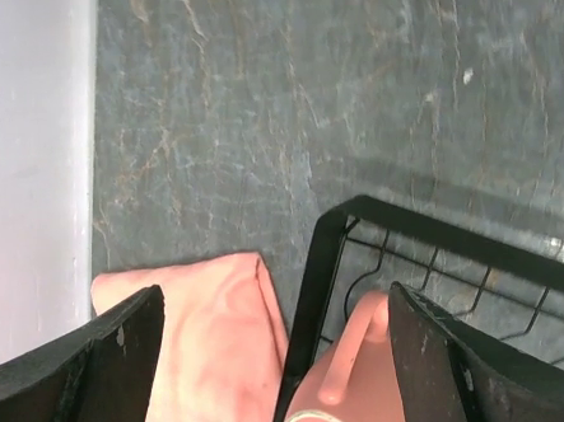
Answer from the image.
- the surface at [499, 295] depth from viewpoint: 33.2 centimetres
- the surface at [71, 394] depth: 8.2 centimetres
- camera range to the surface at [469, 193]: 34.0 centimetres
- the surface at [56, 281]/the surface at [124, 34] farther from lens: the surface at [56, 281]
